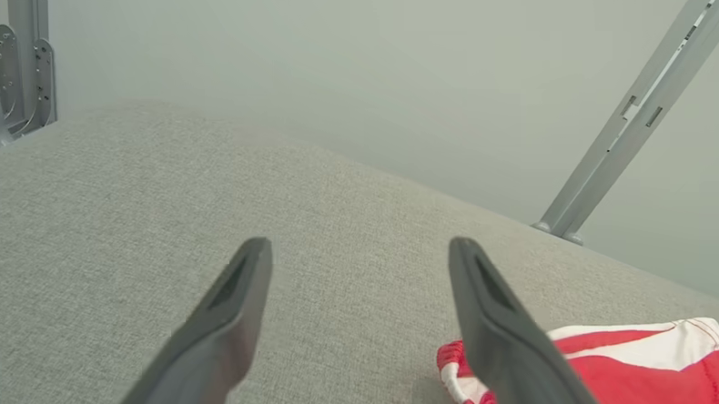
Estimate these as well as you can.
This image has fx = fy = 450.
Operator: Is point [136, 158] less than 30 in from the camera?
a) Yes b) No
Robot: a
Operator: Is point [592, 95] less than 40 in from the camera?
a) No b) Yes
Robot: b
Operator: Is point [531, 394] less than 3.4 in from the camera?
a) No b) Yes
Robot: b
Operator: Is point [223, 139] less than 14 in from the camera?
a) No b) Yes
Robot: a
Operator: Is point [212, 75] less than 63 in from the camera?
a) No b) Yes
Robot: b
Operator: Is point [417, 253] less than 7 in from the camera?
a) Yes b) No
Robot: b
